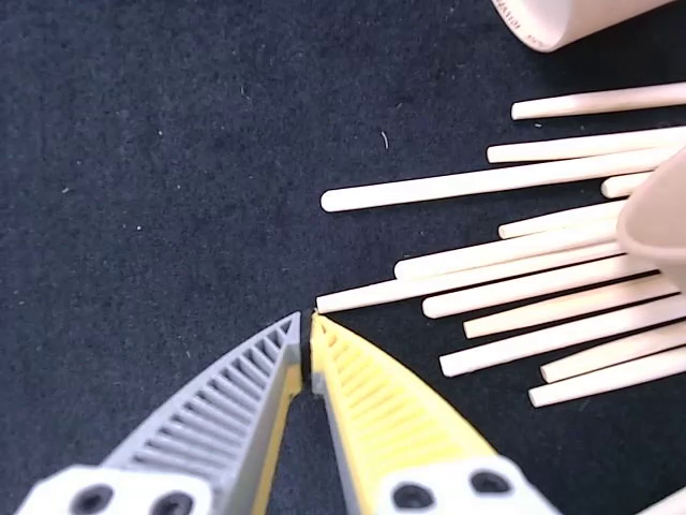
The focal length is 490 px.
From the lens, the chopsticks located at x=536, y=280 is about 12.7 cm away.
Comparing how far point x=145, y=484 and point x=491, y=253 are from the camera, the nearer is point x=145, y=484.
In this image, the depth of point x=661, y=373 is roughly 12.6 cm.
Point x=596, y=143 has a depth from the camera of 13.0 cm.
